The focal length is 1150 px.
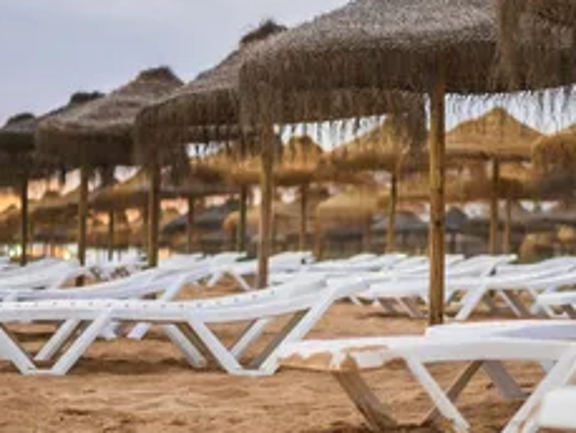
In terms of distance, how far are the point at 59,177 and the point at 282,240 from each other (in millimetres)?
23018

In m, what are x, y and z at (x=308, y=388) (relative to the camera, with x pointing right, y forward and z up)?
(0.10, 5.62, -0.85)

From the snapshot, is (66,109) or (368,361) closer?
(368,361)

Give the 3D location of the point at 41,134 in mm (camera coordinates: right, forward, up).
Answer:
(-2669, 12733, 886)

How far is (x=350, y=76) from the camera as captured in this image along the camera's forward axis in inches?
289

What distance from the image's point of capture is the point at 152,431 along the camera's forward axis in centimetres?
423

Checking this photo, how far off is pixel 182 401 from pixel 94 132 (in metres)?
7.58

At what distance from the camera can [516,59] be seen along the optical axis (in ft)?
19.8

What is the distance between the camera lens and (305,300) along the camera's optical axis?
5855 millimetres

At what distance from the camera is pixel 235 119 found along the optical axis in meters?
10.5

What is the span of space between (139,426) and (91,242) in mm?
36216

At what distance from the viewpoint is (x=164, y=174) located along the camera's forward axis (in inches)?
618

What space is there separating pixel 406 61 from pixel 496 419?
10.4 ft

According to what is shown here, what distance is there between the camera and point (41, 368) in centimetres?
639

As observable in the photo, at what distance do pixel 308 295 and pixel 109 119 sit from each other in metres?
7.06

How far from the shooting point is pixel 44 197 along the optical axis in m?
27.9

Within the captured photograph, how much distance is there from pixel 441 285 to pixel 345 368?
3544 millimetres

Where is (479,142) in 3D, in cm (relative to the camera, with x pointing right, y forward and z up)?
(235, 1398, 91)

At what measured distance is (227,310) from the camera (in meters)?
5.90
